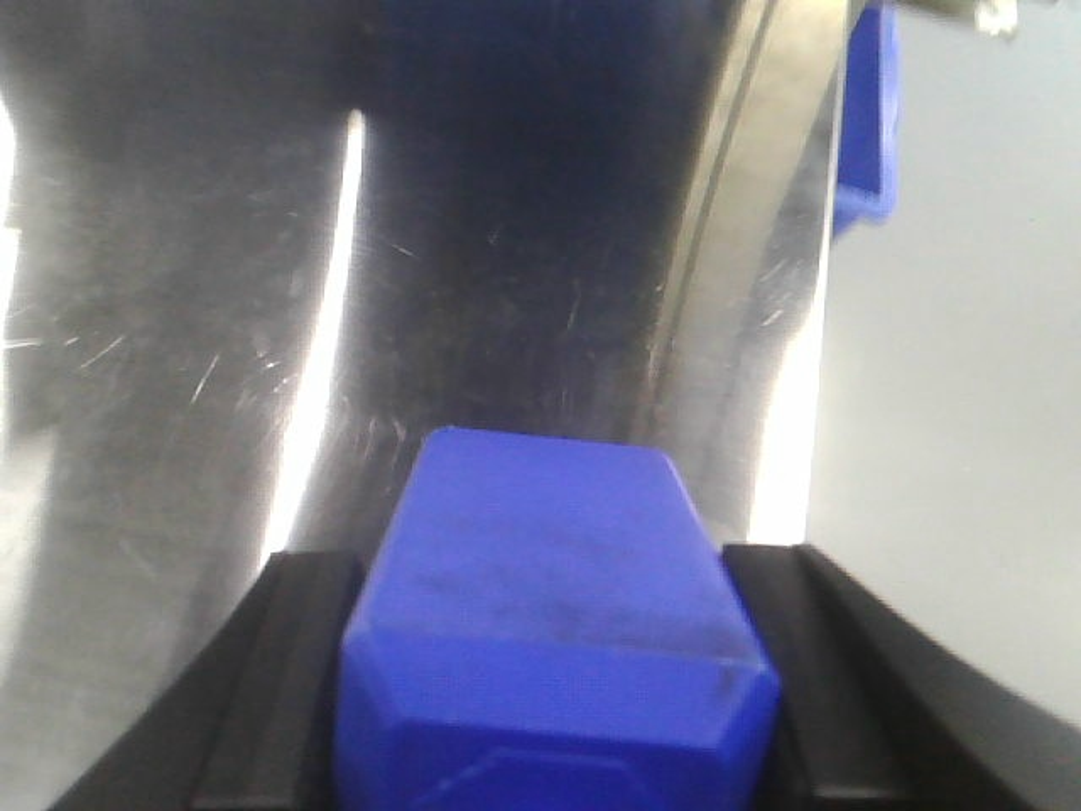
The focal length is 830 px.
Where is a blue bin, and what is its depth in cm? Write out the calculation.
Pixel: (553, 654)
Edges: (352, 620), (745, 620)
Apparent span = 745 − 352 = 393 px
Physical span ≈ 3.9 cm
Depth = focal length × physical span / apparent span = 830 × 3.9 / 393 = 8.2 cm
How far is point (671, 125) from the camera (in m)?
0.374
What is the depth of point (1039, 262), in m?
1.194
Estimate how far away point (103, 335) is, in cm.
31.6
